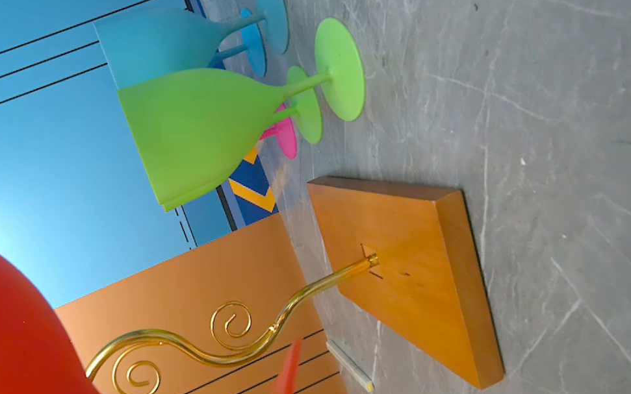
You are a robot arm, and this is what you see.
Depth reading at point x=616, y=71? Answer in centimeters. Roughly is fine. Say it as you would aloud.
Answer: Eighteen centimetres.
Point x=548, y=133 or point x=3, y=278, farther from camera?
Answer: Point x=548, y=133.
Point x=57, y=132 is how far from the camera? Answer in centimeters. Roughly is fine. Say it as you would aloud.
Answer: Sixty-six centimetres.
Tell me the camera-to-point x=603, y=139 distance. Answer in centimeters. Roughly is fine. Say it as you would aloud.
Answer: Nineteen centimetres.
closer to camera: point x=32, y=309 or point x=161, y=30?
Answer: Point x=32, y=309.
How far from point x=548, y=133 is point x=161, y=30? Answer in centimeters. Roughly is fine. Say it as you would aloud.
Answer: Thirty-one centimetres.
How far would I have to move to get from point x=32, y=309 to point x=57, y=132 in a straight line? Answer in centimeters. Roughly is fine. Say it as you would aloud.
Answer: Sixty-six centimetres.
